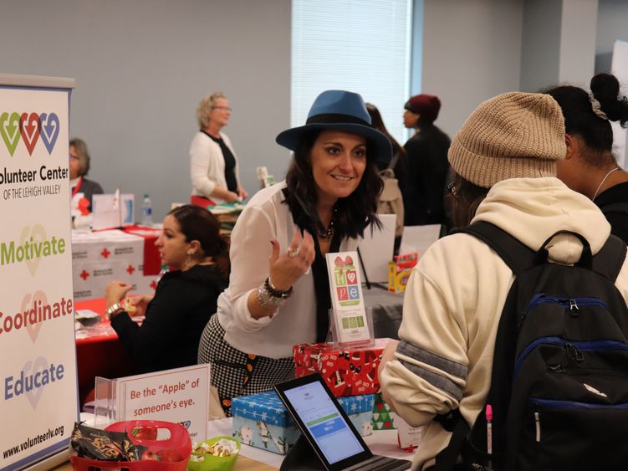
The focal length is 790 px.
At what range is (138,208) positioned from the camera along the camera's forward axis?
7.89m

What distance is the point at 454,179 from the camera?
63.1 inches

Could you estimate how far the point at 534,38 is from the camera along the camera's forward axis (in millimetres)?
10391

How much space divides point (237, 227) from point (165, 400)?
0.68 m

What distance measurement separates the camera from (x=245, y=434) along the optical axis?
6.17ft

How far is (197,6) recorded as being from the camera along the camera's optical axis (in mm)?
8089

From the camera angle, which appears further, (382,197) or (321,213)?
(382,197)

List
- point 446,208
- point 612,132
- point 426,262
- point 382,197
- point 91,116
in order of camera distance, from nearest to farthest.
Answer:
1. point 426,262
2. point 612,132
3. point 382,197
4. point 446,208
5. point 91,116

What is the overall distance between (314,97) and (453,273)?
26.2ft

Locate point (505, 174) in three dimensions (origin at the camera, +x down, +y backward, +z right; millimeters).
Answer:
(-114, -1477, 358)

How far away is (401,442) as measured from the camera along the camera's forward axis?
1.85 meters

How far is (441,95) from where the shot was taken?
9.90 m

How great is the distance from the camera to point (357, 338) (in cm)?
207

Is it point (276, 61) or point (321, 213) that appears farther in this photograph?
point (276, 61)

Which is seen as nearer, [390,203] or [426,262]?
[426,262]

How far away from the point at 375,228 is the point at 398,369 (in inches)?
99.5

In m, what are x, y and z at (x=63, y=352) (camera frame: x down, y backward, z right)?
(0.25, -1.69, -0.54)

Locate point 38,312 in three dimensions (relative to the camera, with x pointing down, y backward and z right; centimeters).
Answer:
(16, -160, -56)

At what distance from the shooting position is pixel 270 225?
227 cm

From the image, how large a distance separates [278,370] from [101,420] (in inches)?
31.6

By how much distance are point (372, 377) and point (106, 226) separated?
14.0 feet

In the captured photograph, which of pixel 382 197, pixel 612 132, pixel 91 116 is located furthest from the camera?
pixel 91 116

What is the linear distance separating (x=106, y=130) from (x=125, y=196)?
183 centimetres
